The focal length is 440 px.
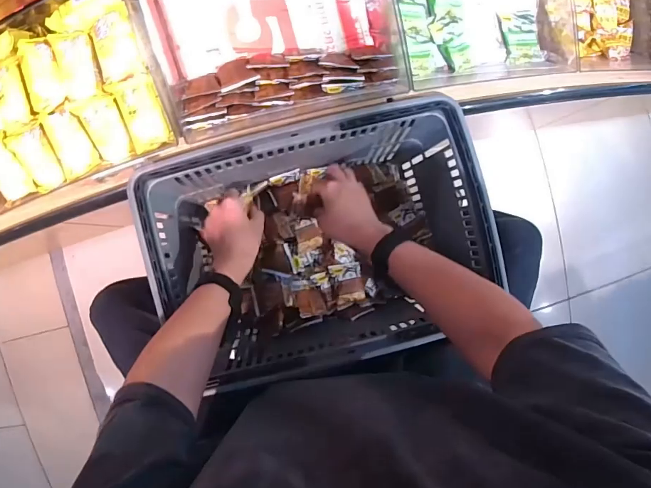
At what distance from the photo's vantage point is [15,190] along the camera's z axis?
19.54 inches

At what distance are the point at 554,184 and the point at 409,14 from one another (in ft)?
2.907

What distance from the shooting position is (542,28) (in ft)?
1.994

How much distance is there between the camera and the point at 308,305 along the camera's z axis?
2.290ft

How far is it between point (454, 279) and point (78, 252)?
1034 millimetres

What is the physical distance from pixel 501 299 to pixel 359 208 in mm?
240

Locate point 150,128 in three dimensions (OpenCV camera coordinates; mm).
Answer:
(-216, -151, 510)

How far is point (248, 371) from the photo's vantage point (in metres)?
0.581

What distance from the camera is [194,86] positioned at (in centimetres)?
53.9

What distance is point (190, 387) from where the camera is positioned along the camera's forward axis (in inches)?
15.82

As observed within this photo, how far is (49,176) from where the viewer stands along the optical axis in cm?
50.2

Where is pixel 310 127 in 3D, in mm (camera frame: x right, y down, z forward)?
(-17, -159, 584)

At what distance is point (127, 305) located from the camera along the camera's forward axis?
633mm

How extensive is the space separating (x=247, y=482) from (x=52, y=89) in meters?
0.505

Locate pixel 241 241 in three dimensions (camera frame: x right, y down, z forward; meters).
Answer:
(-0.116, -0.004, 0.596)

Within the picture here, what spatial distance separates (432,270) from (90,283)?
98.4 centimetres

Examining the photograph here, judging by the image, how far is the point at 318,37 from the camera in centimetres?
58.8
